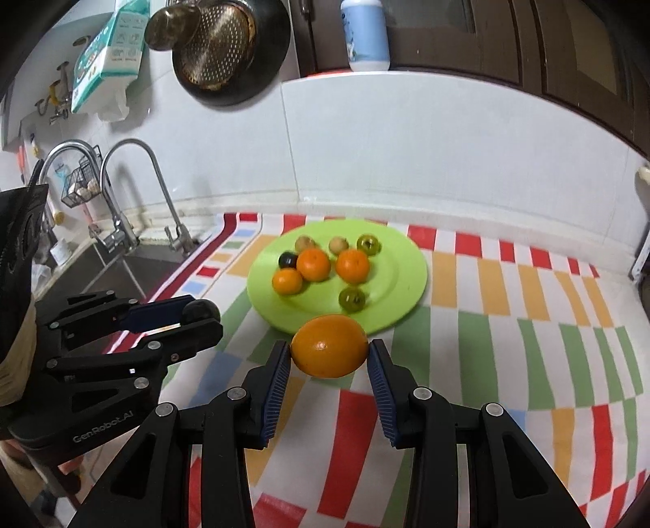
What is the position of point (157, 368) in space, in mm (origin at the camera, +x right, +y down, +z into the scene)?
(-75, 39, 86)

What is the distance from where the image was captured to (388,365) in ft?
0.301

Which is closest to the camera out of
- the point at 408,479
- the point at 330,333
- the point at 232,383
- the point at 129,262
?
the point at 330,333

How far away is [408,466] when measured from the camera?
0.143 meters

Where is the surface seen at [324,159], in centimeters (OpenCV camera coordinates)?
(-0.7, -18.3, 35.1)

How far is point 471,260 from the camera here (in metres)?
0.312

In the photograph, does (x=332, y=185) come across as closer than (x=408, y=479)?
No

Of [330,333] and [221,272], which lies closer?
[330,333]

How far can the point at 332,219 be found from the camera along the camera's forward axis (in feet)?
1.301

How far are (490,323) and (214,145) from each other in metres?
0.507

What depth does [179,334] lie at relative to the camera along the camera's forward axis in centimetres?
11.3

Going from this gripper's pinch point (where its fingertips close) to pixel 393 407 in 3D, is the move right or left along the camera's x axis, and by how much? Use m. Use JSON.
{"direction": "right", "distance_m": 0.020}

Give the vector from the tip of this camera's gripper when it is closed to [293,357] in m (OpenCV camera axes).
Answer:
(-0.018, 0.000, -0.015)

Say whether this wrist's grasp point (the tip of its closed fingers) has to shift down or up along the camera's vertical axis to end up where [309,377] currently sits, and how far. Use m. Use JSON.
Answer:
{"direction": "down", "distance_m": 0.052}

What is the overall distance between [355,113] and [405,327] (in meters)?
0.285

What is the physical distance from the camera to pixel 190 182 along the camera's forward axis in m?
0.450

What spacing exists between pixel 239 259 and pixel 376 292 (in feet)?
0.721

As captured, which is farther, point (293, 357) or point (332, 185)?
point (332, 185)

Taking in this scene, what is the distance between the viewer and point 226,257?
38.3cm

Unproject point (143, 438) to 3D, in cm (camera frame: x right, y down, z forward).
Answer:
(-5.4, 4.6, 4.6)

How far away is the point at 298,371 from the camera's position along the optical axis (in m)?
0.221

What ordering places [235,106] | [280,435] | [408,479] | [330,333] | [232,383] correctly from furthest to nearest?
1. [235,106]
2. [232,383]
3. [280,435]
4. [408,479]
5. [330,333]

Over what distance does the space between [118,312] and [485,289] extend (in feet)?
1.179

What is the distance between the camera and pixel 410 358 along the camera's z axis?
21.7 centimetres

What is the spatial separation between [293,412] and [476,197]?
365 millimetres

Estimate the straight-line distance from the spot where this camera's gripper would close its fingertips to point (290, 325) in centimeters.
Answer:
12.2

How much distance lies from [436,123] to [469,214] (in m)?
0.143
